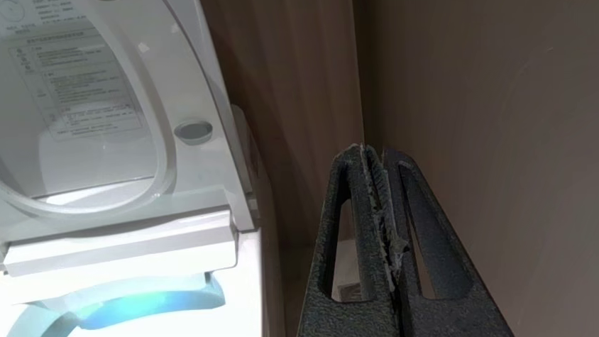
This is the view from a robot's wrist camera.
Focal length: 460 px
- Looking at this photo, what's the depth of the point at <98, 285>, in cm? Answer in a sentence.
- From where the picture was taken, the point at <98, 285> is about 64.2 cm away.
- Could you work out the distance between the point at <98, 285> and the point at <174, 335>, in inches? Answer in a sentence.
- The point at <98, 285> and the point at <174, 335> are 6.6 in apart.
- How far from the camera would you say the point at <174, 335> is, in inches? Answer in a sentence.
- The point at <174, 335> lies at roughly 29.4 in from the camera.
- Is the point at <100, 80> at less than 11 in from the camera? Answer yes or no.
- No
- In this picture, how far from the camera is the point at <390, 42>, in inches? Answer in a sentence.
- Seen from the camera, the point at <390, 42> lies at a depth of 25.5 in.
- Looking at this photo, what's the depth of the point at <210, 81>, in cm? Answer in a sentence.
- From the viewpoint of this photo, the point at <210, 81> is 54.6 cm away.
